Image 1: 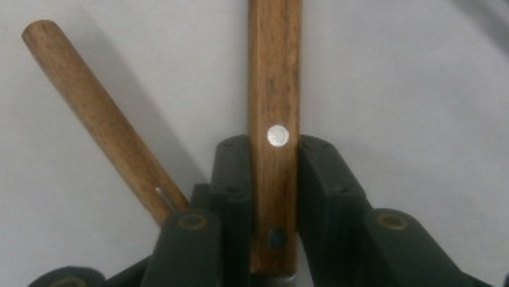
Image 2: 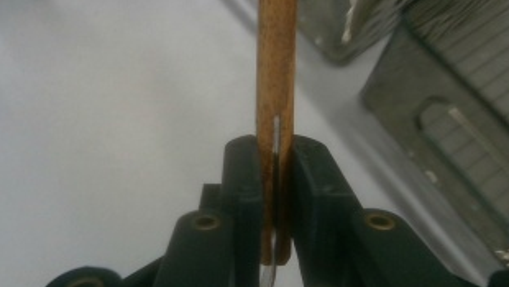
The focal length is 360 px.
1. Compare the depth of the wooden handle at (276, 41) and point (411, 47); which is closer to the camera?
wooden handle at (276, 41)
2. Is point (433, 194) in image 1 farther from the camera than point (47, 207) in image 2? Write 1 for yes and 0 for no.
0
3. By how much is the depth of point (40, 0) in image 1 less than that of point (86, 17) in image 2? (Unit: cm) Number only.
12.7
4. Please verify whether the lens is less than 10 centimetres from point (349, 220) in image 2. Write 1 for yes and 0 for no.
1
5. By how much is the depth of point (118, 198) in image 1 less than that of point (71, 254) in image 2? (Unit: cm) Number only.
8.1
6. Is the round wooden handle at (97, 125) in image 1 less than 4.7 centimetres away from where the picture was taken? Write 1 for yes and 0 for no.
0
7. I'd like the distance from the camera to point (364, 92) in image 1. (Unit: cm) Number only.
11.4
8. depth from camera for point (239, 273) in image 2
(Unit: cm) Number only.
7.3
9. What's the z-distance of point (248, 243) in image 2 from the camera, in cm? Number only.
7.2
